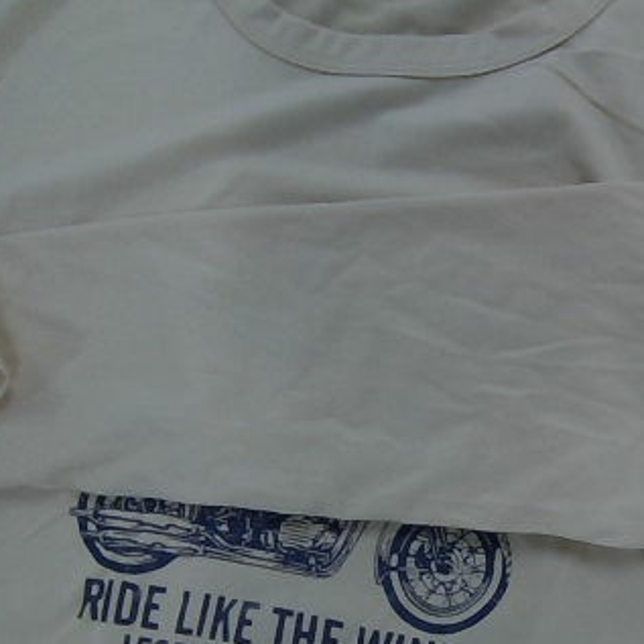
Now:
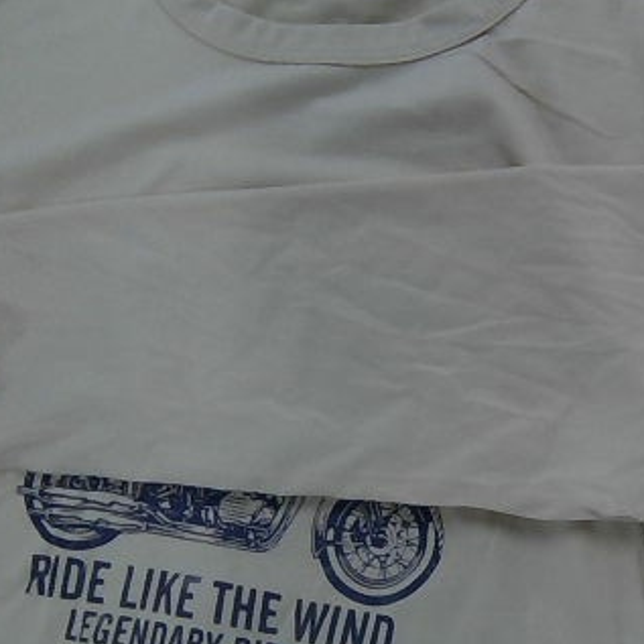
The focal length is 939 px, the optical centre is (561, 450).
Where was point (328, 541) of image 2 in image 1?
[391, 567]
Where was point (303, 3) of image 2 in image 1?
[372, 13]
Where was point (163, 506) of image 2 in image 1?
[221, 530]
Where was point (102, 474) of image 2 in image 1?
[159, 496]
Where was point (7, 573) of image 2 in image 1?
[59, 597]
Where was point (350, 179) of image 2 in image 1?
[418, 194]
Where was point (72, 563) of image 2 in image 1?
[126, 587]
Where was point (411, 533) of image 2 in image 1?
[477, 559]
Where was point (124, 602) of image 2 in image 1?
[180, 628]
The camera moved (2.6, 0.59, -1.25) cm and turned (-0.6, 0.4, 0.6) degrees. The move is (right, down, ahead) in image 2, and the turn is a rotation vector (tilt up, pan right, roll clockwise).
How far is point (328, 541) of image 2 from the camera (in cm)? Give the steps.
In image 1: (391, 567)
Lens distortion: small
Corrected for the turn = (391, 567) rotated by (0.6, -0.4, -0.6) degrees = (386, 559)
Parallax in x = 386 - 328 = 58 px
Pixels from centre = 386 - 561 = -175 px
Depth = (focal length × move right - pixels from centre × move ahead) / parallax = (939 × 2.6 - (-175) × (-1.25)) / 58 = (2441.4 - 218.75) / 58 = 2222.65 / 58 = 38.3 cm
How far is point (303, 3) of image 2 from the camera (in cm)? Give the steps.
In image 1: (372, 13)
Lens distortion: small
Corrected for the turn = (372, 13) rotated by (0.6, -0.4, -0.6) degrees = (360, 2)
Parallax in x = 360 - 303 = 57 px
Pixels from centre = 360 - 561 = -201 px
Depth = (focal length × move right - pixels from centre × move ahead) / parallax = (939 × 2.6 - (-201) × (-1.25)) / 57 = (2441.4 - 251.25) / 57 = 2190.15 / 57 = 38.4 cm
